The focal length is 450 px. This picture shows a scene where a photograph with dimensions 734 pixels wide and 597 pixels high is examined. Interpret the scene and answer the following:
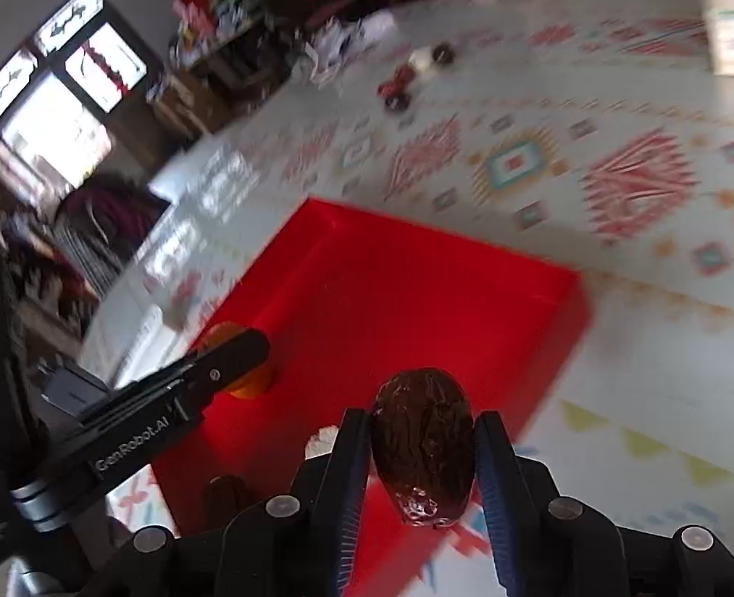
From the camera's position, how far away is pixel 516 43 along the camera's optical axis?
1.304ft

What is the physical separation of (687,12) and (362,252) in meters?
0.399

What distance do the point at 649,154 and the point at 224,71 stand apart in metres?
4.394

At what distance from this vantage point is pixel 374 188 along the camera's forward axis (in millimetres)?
367

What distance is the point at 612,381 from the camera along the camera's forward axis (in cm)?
17.2

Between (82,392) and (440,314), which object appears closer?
(440,314)

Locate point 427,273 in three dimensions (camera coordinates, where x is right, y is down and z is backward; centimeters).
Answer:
(3.7, -1.5, -27.0)

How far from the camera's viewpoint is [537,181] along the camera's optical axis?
0.267m

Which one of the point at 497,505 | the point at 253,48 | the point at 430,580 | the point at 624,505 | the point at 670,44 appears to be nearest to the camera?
the point at 497,505

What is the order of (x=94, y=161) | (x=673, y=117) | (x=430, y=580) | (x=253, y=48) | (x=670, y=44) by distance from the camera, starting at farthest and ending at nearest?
(x=94, y=161) → (x=253, y=48) → (x=670, y=44) → (x=673, y=117) → (x=430, y=580)

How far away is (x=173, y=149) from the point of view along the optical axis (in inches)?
181.53

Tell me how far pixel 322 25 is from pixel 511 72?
308.7 centimetres

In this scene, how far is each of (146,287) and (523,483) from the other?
0.591 m

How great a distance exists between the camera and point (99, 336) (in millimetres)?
588

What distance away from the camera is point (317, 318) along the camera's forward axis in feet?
1.000

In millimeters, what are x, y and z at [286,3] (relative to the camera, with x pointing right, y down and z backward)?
(-695, -2300, -2901)

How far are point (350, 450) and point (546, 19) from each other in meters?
0.506

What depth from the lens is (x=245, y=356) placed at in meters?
0.215

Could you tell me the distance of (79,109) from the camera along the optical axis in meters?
3.866

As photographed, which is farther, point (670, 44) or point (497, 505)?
point (670, 44)

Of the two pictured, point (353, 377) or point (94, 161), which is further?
point (94, 161)

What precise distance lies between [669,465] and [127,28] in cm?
578.6

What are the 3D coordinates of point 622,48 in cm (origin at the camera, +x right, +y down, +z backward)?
(22.0, -22.7, -30.2)
